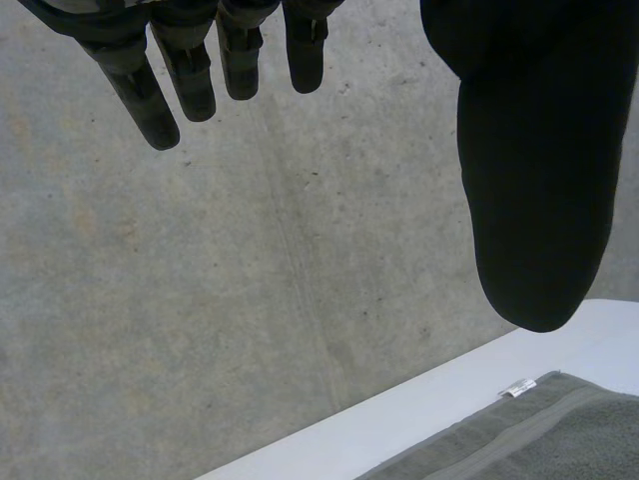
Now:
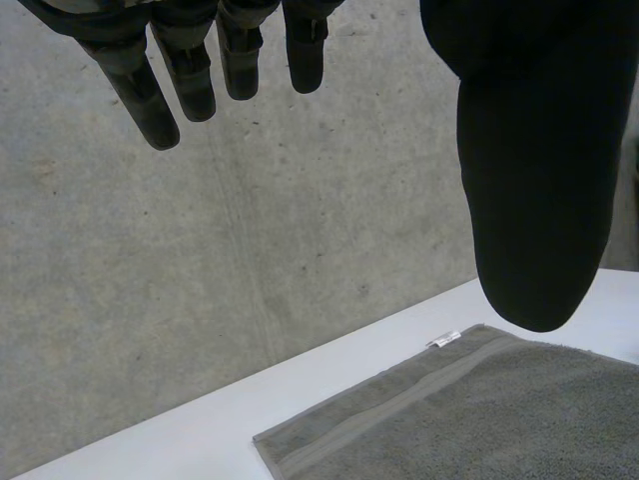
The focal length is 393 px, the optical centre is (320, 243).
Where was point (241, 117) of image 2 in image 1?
[301, 169]
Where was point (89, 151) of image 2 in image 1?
[165, 210]
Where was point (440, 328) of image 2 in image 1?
[511, 376]
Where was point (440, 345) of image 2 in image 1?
[515, 395]
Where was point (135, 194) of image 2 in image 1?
[206, 248]
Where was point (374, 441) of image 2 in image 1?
out of view
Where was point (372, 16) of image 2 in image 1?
[422, 64]
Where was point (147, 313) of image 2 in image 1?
[217, 362]
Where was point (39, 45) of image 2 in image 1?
[125, 119]
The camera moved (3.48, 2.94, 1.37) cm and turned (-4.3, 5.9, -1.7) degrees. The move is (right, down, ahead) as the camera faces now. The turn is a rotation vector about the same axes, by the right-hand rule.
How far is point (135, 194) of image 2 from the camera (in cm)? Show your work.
Same point in image 1: (206, 248)
Lens distortion: small
With the camera's turn undone = (206, 248) rotated by (4.3, -5.9, 1.7) degrees = (161, 214)
Disparity in x = 161 - 135 = 26 px
Pixels from centre = 161 - 320 = -159 px
Depth = (focal length * move right - pixels from centre * move ahead) / disparity = (393 * 3.48 - (-159) * 1.37) / 26 = (1367.64 - (-217.83)) / 26 = 1585.47 / 26 = 61.0 cm
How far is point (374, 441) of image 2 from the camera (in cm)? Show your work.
Same point in image 1: out of view, so can't triangulate
Estimated depth ≈ 42.1 cm
